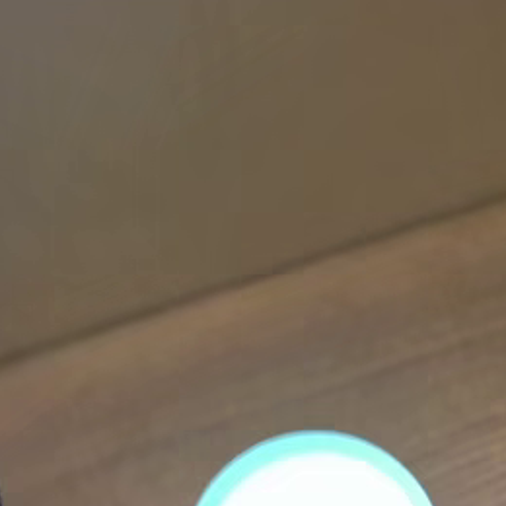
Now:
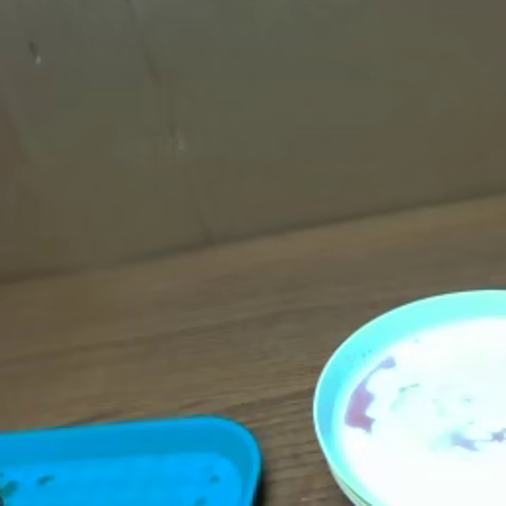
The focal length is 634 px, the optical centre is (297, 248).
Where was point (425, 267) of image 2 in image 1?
[235, 377]
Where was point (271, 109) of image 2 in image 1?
[67, 243]
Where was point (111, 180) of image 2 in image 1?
out of view
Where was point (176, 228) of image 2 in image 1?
out of view
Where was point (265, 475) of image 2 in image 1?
out of view
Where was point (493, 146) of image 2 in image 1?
[273, 239]
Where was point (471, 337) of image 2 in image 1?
[287, 477]
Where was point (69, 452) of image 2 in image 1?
out of view
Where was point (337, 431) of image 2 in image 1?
out of view
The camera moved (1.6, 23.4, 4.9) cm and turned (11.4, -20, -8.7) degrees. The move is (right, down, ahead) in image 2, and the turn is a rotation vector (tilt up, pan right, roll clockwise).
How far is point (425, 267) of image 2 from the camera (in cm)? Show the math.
Match in image 1: (235, 377)
Lens distortion: small
Without the rotation = (235, 377) rotated by (-11.4, 20, 8.7) degrees = (432, 527)
Parallax in y = 527 - 267 = 260 px
Pixels from centre = 527 - 248 = 279 px
Depth = (focal length * move down - pixels from centre * move ahead) / parallax = (634 * 23.4 - 279 * 4.9) / 260 = (14835.6 - 1367.1) / 260 = 13468.5 / 260 = 51.8 cm
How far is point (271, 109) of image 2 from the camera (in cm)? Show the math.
Match in image 1: (67, 243)
Lens distortion: small
Without the rotation = (67, 243) rotated by (-11.4, 20, 8.7) degrees = (290, 351)
Parallax in y = 351 - 109 = 242 px
Pixels from centre = 351 - 248 = 103 px
Depth = (focal length * move down - pixels from centre * move ahead) / parallax = (634 * 23.4 - 103 * 4.9) / 242 = (14835.6 - 504.7) / 242 = 14330.9 / 242 = 59.2 cm
